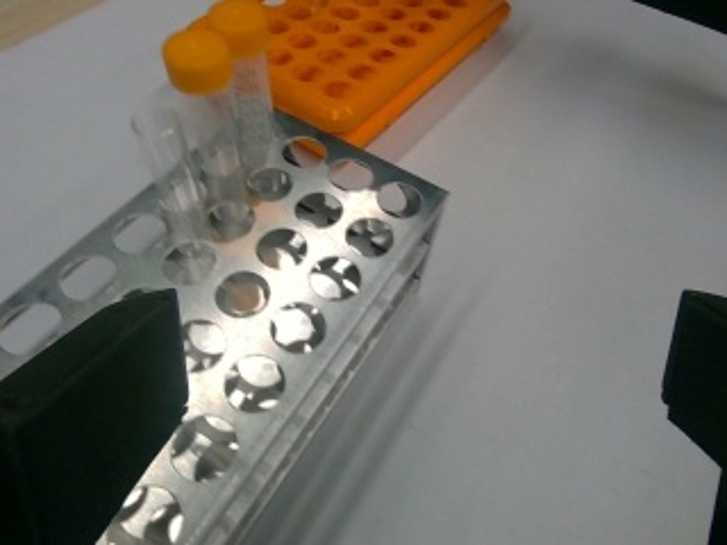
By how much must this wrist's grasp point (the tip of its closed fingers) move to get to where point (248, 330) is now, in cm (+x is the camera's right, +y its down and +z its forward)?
(-5.1, 1.2, 5.2)

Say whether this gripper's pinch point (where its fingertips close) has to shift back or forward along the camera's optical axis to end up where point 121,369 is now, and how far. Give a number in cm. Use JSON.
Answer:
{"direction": "back", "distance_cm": 4.3}

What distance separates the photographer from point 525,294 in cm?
27.1

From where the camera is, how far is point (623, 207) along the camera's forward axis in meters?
0.31

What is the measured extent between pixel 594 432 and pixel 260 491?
0.518 ft

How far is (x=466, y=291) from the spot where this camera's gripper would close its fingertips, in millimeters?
162

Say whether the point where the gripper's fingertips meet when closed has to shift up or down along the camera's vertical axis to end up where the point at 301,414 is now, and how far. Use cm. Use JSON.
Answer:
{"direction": "down", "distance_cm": 4.3}

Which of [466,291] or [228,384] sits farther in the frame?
[466,291]

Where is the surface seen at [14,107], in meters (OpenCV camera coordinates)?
(-0.221, -0.105, 0.318)

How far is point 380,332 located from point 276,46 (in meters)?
0.18

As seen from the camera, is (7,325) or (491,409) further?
(491,409)

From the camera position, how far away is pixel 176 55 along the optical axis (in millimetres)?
157

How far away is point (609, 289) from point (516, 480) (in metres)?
0.13

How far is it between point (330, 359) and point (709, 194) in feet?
1.00

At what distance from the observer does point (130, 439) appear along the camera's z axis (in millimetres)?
73

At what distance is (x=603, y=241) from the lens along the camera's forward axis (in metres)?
0.30

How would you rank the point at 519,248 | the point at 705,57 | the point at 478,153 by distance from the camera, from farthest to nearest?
the point at 705,57 → the point at 478,153 → the point at 519,248

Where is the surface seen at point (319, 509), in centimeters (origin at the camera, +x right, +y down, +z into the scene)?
(-1.8, 9.8, 20.4)

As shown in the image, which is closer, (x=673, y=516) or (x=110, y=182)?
(x=673, y=516)

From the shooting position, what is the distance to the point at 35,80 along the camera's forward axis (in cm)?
33.4

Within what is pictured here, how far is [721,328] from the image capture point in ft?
0.24

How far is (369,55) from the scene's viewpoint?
299mm

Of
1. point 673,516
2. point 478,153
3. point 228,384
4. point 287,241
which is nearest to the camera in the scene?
point 228,384

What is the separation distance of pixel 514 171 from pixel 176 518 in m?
0.28

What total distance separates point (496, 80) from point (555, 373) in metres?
0.24

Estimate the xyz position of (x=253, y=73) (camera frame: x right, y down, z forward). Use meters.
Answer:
(-0.041, -0.074, 0.185)

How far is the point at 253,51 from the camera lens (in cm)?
17.8
